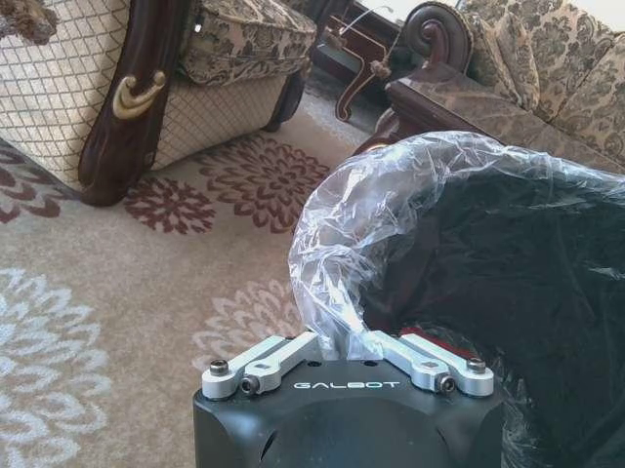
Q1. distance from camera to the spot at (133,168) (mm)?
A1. ~815 mm

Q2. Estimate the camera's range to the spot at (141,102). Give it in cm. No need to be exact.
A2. ~71 cm

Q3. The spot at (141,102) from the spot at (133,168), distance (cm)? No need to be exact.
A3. ~16 cm

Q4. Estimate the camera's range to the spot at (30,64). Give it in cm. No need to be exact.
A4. ~66 cm

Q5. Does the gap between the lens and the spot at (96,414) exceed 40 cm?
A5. Yes

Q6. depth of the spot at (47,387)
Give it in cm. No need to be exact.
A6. ~53 cm

